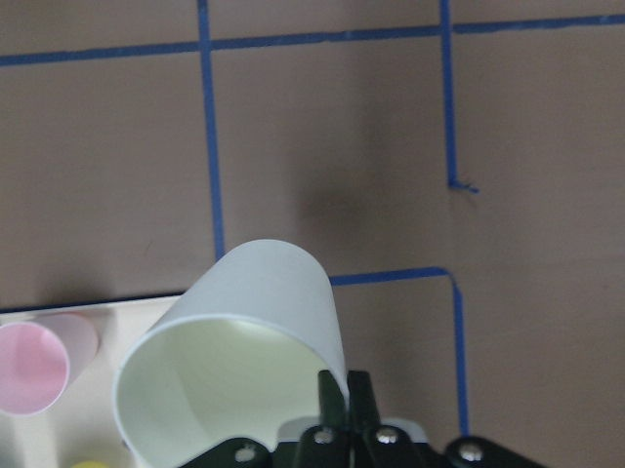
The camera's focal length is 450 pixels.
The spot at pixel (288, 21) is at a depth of 45.6 cm.
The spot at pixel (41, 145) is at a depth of 44.9 cm.
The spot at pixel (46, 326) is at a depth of 39.8 cm.
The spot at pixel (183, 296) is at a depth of 17.0 cm.
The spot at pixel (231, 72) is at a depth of 45.5 cm.
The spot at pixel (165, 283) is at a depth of 46.0 cm.
